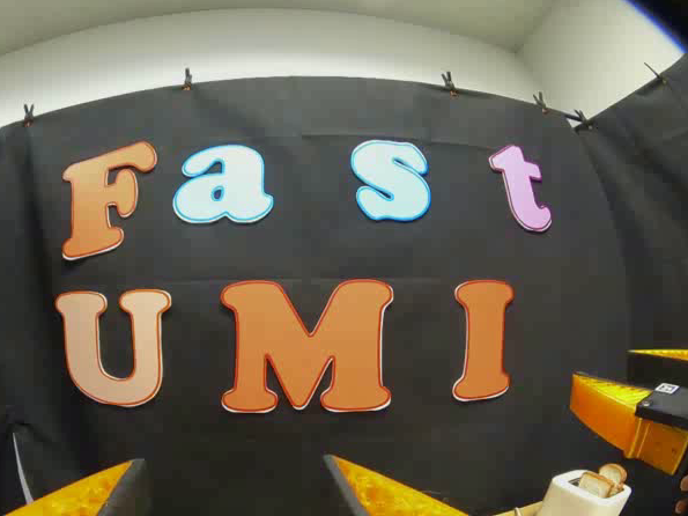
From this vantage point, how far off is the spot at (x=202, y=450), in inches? Approximately 25.6 in.
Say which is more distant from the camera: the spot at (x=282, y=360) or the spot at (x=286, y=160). The spot at (x=286, y=160) is the more distant one.
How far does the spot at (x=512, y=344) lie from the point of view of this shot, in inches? Its depth is about 29.6 in.
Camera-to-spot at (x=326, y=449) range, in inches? About 26.7 in.
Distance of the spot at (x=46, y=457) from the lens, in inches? Approximately 25.2 in.
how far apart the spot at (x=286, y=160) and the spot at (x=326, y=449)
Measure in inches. Roughly 29.1 in.
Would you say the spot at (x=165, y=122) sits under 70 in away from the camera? yes
